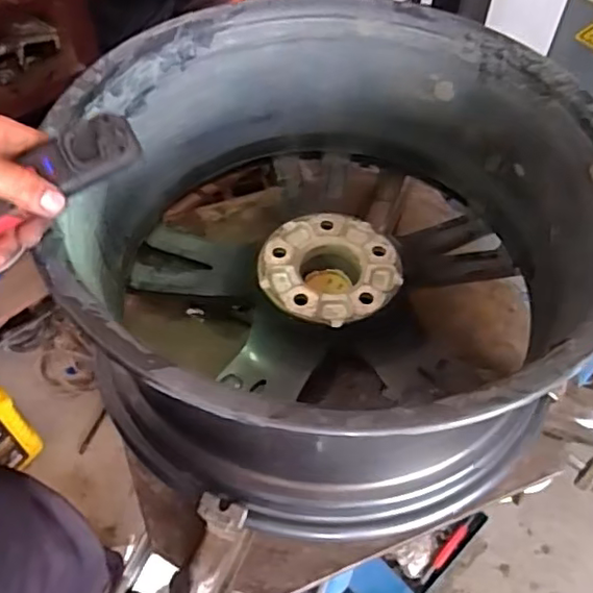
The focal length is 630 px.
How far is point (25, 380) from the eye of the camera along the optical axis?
4.861 ft

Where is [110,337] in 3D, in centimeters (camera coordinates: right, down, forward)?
(-12.4, 2.7, 42.5)

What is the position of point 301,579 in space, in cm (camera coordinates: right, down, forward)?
(0.5, 26.8, 59.6)

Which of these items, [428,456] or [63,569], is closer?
[428,456]

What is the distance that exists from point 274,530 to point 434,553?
1.171 feet

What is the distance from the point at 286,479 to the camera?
0.543 m

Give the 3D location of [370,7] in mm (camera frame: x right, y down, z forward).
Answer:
(81, -315, 684)

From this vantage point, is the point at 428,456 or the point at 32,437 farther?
the point at 32,437

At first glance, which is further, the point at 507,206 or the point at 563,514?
the point at 563,514

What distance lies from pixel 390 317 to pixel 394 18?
12.88 inches

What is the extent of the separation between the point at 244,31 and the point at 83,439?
3.431ft

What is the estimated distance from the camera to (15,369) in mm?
1488

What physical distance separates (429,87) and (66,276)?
468 millimetres

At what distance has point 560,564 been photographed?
1.282 meters

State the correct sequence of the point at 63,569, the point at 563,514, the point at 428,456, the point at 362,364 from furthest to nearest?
the point at 563,514, the point at 63,569, the point at 362,364, the point at 428,456

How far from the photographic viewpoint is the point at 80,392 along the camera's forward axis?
147.5 cm

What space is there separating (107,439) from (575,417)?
106.4 cm

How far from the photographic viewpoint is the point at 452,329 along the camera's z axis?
2.370ft

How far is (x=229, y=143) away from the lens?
2.482 feet

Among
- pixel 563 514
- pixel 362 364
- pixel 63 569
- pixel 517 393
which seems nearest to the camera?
pixel 517 393

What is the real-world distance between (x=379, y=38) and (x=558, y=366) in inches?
17.54

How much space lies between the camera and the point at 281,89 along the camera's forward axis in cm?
73.9

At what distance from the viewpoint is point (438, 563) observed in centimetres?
81.4
